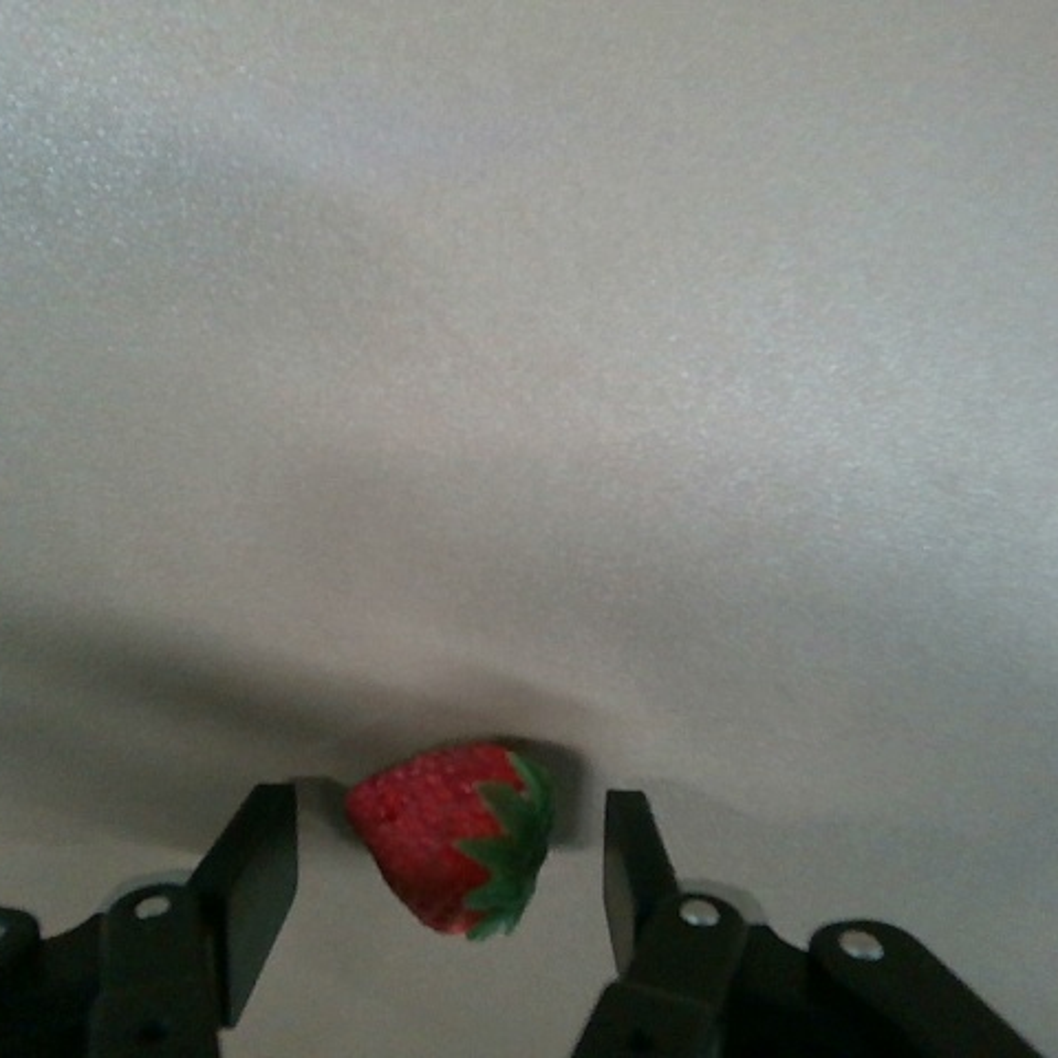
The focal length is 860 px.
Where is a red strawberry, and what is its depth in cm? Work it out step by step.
Location: (455, 821)
Edge pixels: (425, 752), (513, 927)
Apparent span = sqrt((513 - 425)^2 + (927 - 752)^2) = 196 px
Real span ≈ 3.3 cm
Distance from the camera = focal length * real span / apparent span = 860 * 3.3 / 196 = 14.5 cm
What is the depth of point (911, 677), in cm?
16.0
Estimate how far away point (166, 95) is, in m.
0.126
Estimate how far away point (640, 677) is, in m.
0.155
